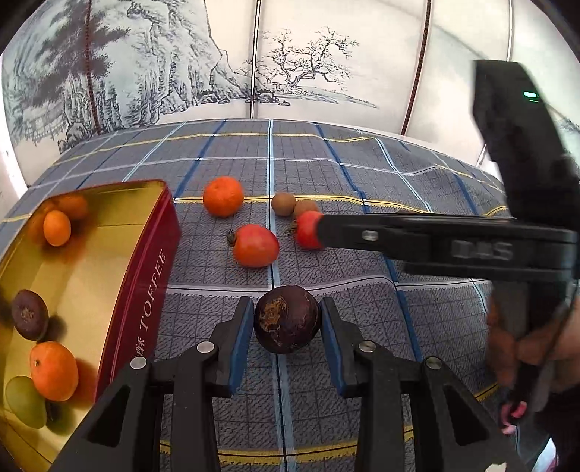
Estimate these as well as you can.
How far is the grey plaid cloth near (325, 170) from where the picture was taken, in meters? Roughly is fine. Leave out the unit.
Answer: 0.30
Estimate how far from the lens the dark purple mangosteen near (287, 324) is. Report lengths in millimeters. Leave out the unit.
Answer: 105
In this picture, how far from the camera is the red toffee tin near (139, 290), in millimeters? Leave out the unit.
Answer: 104
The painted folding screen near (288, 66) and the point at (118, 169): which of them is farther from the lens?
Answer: painted folding screen near (288, 66)
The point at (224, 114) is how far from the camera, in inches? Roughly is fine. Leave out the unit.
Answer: 23
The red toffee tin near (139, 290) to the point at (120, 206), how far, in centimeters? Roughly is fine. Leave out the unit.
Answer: 12
